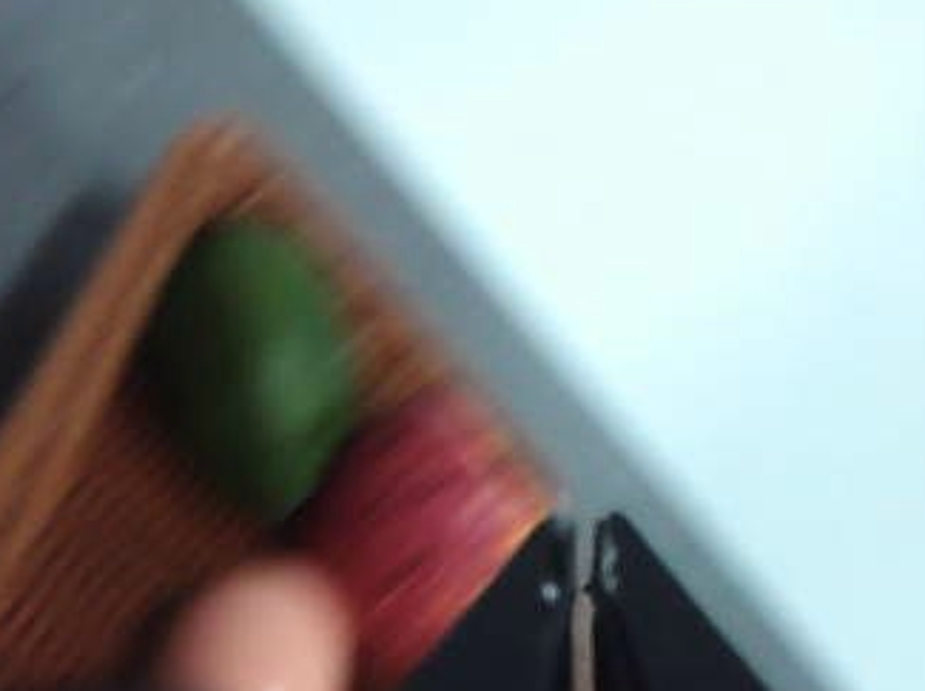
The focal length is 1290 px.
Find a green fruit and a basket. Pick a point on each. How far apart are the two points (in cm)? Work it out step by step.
Green fruit: pixel (251, 371), depth ~ 35.7 cm
Basket: pixel (21, 536), depth ~ 21.6 cm
Difference in the image plane ~ 1.4 cm
Depth difference = 35.7 - 21.6 = 14.1 cm
Straight-line distance = sqrt(difference in the image plane**2 + depth difference**2) = sqrt(1.4**2 + 14.1**2) = 14.2 cm
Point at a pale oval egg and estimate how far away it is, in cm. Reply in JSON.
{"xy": [260, 658], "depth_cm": 28.8}
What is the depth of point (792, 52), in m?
0.753
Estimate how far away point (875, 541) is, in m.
0.918
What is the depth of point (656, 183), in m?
0.785
